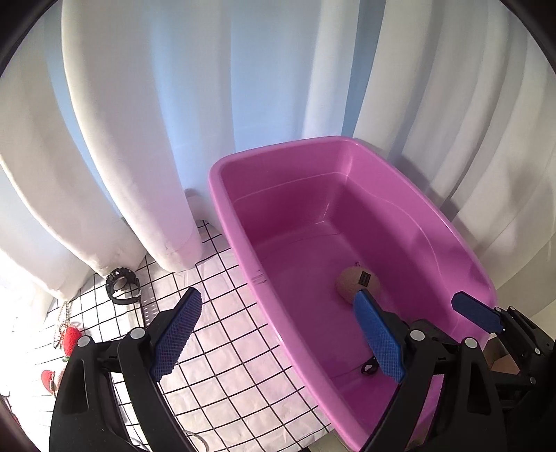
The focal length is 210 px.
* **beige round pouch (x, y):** (351, 282)
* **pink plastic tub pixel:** (222, 195)
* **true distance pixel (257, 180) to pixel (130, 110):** 7.7 inches.
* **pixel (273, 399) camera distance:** 9.4 inches.
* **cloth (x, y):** (222, 334)
